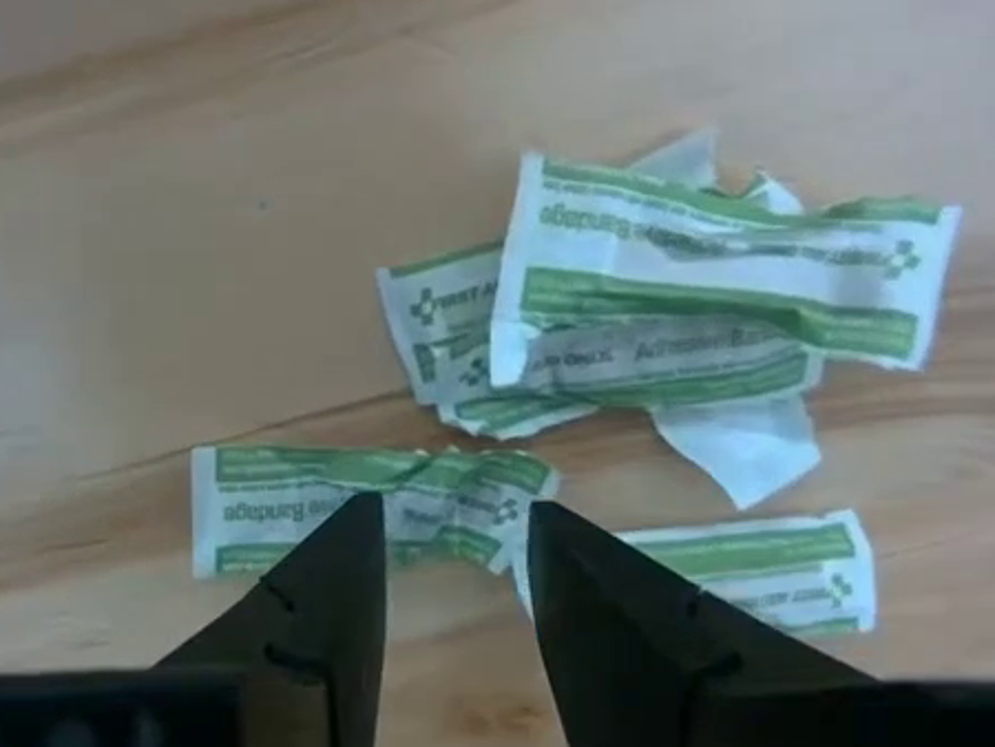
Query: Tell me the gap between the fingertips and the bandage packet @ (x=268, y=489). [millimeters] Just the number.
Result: 31
